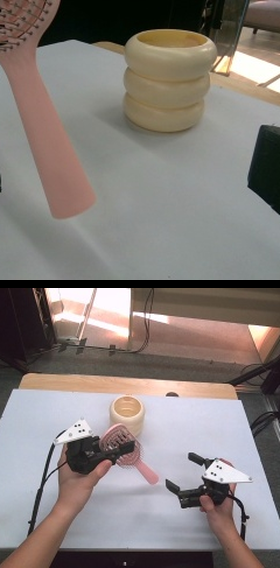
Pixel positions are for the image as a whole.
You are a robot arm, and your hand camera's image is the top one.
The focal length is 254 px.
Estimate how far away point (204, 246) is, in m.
0.187
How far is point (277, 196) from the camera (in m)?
0.080
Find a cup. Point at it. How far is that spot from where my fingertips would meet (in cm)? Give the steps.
Where the fingertips would meet: pixel (125, 159), depth: about 11.2 cm
Cup: pixel (169, 79), depth: about 26.2 cm
Forward = object depth - fingertip depth = 26.2 - 11.2 = 15.0 cm
Right of the fingertips: about 5.8 cm
Down from the fingertips: about -7.1 cm
Straight-line distance = sqrt(forward^2 + right^2 + down^2) = sqrt(15.0^2 + 5.8^2 + (-7.1)^2) = 17.6 cm
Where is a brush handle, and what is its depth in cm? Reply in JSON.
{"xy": [49, 152], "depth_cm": 16.1}
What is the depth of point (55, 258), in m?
0.181
